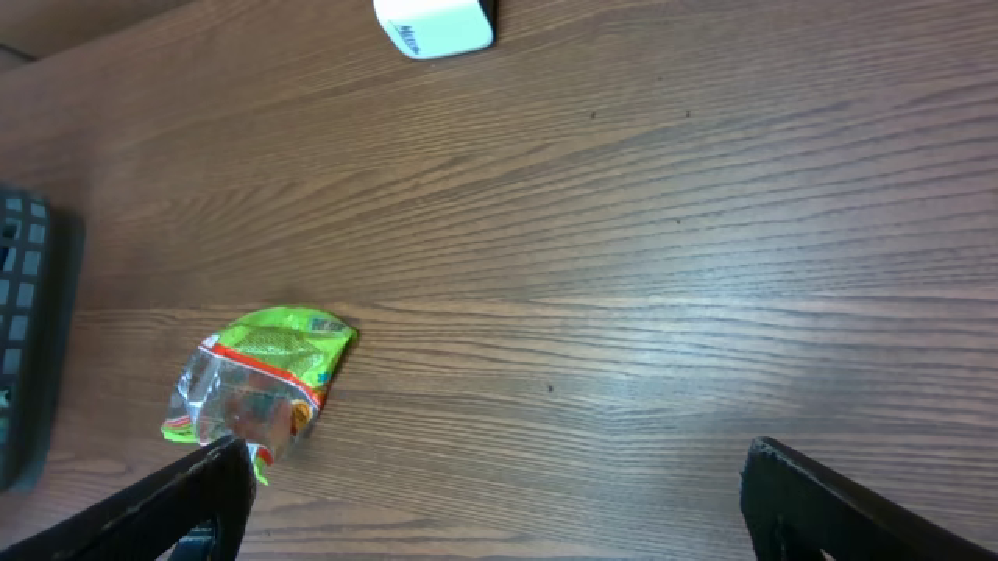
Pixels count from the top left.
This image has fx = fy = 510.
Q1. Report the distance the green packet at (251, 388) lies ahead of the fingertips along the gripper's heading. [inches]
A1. 9.9

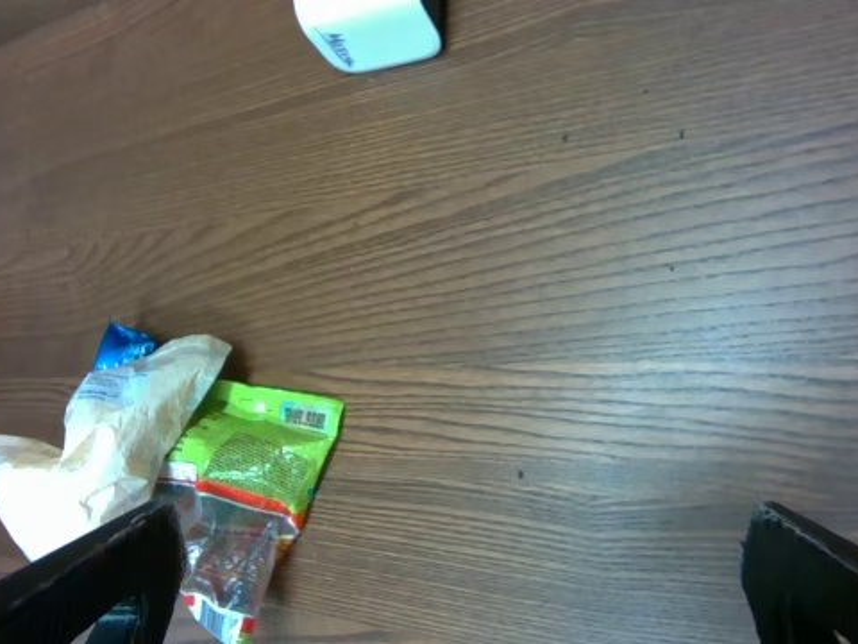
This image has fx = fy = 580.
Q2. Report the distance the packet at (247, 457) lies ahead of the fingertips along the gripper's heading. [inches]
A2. 9.6

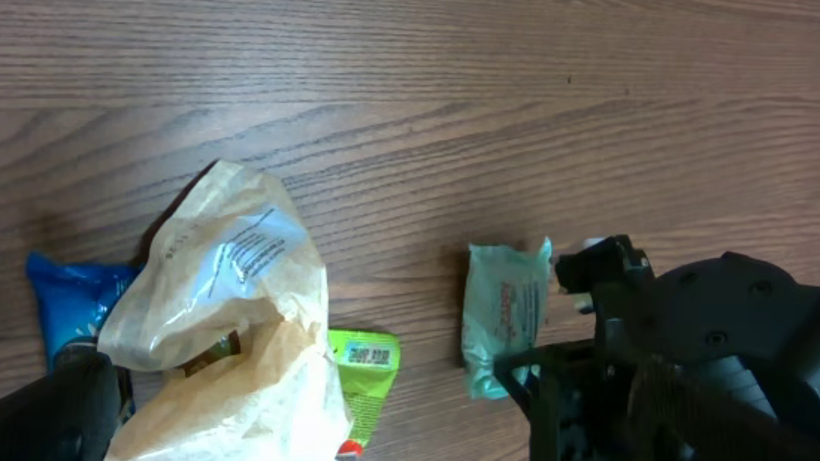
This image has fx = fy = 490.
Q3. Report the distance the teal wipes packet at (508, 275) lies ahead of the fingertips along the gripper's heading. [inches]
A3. 9.0

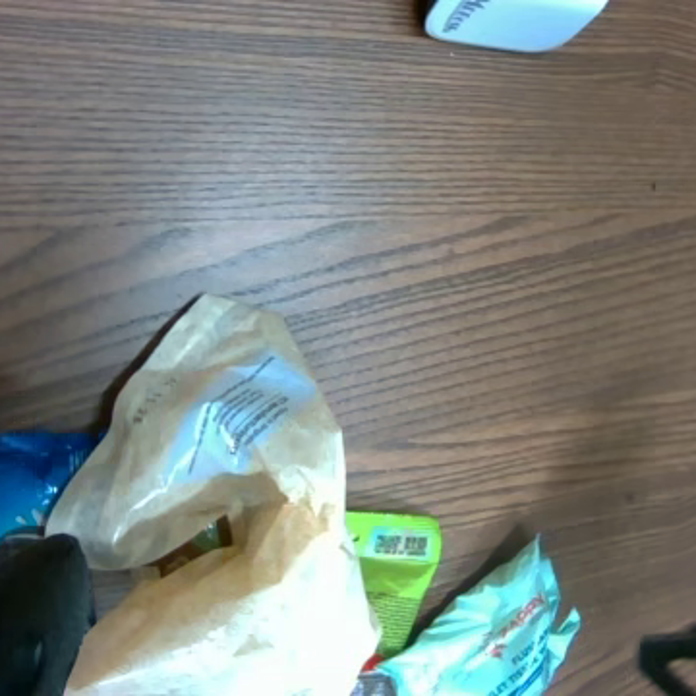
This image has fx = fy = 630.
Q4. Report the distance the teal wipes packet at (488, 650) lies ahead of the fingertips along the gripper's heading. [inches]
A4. 6.6

